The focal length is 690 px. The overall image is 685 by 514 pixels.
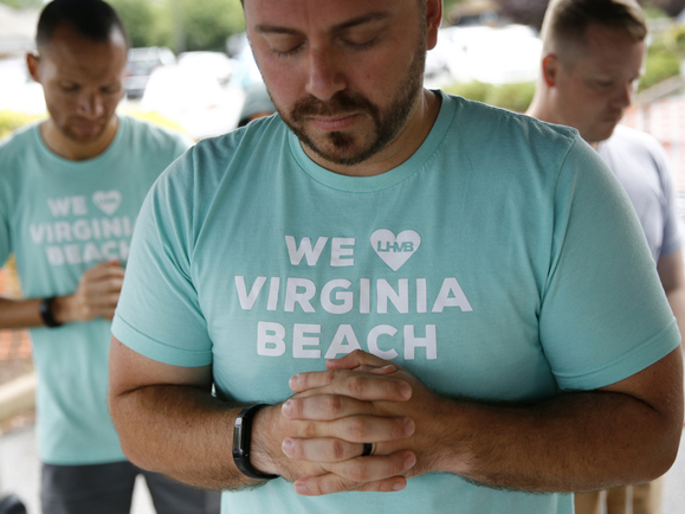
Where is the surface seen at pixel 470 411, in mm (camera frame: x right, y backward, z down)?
(232, -1250, 281)

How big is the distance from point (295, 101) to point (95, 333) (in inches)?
61.1

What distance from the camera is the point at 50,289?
2.53m

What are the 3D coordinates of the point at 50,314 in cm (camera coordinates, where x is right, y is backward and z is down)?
(-104, -243, 20)

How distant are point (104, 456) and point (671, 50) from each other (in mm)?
19572

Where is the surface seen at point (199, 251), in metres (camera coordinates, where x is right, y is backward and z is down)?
(-0.29, -1.41, -0.01)

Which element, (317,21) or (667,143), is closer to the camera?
(317,21)

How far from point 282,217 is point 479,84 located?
12073 millimetres

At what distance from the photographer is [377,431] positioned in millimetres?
1173

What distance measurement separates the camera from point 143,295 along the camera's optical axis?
1433mm

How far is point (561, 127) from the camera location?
140 centimetres

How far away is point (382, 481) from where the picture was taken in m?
1.22

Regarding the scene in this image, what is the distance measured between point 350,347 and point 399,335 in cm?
10

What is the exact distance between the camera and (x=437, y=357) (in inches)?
51.3

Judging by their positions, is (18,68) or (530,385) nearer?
(530,385)

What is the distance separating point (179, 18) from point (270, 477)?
101 ft

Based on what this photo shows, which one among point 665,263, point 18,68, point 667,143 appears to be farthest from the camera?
point 18,68

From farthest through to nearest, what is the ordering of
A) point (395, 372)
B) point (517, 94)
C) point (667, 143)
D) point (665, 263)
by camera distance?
point (517, 94) > point (667, 143) > point (665, 263) > point (395, 372)

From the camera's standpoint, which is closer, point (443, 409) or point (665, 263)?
point (443, 409)

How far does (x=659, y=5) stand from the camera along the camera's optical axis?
36258 mm

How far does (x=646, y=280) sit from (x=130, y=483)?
2.02 m

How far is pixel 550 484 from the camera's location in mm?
1281

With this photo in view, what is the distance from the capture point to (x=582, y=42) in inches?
101
